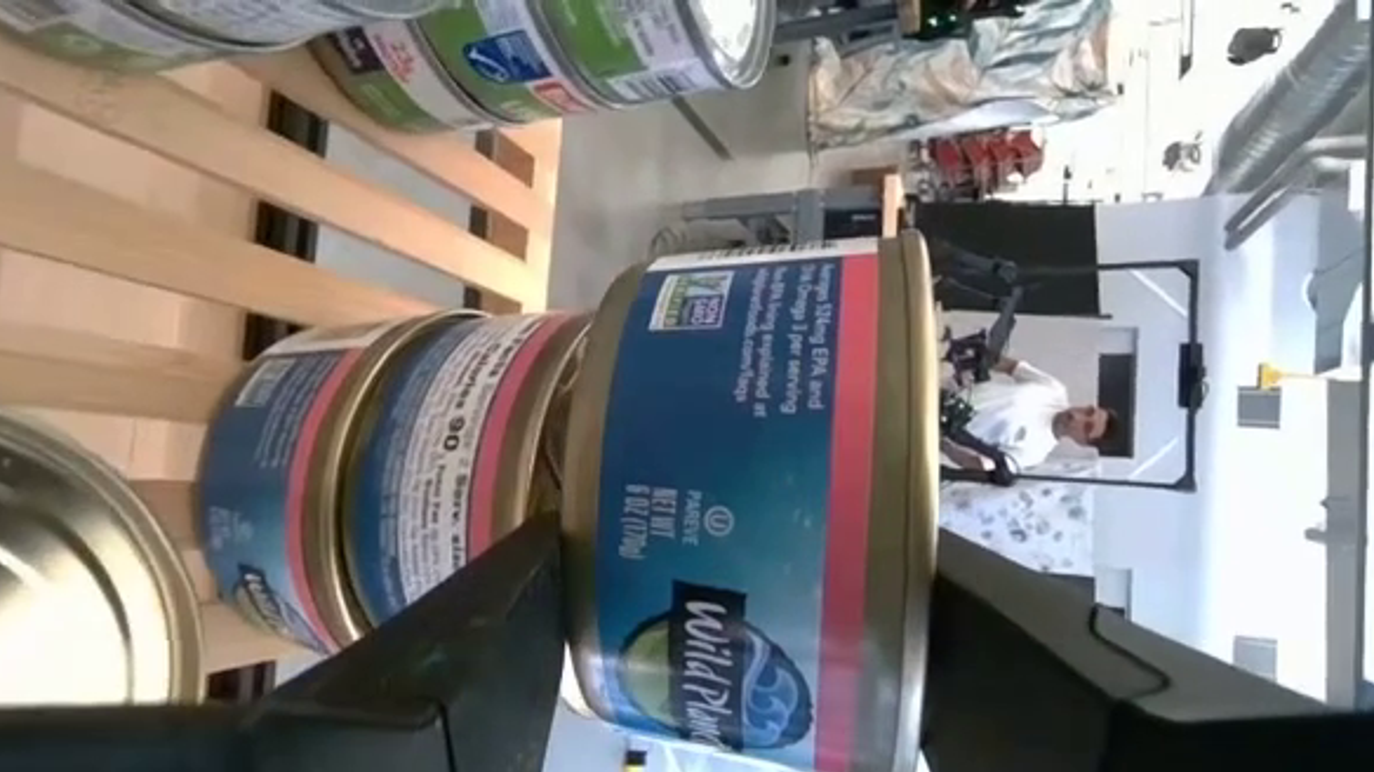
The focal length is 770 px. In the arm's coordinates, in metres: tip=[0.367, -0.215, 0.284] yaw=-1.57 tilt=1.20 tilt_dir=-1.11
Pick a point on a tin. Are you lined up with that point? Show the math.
Tin: pixel (749, 516)
Going straight down, the gripper lands at: (399, 535)
Error right in the image ≈ -0.018 m (as if seen from straight overhead; perspective puts the point's pixel right of the landing spot)
Error up in the image ≈ 0.006 m
Image right, in the arm's axes = (cos(yaw), sin(yaw)) = (cos(-1.57), sin(-1.57)) = (0.001, -1.000)
Image up, in the arm's axes = (-sin(yaw), cos(yaw)) = (1.000, 0.001)
Move = error right × image right + error up × image up = -0.018 × (0.001, -1.000) + 0.006 × (1.000, 0.001) = (0.006, 0.018) m
Target = tip + move = (0.367, -0.215) + (0.006, 0.018) = (0.373, -0.197) m
Distance to move = √(0.006² + 0.018²) = 0.019 m
Lined up (within 0.02 m)? 0.019 < 0.02, so yes
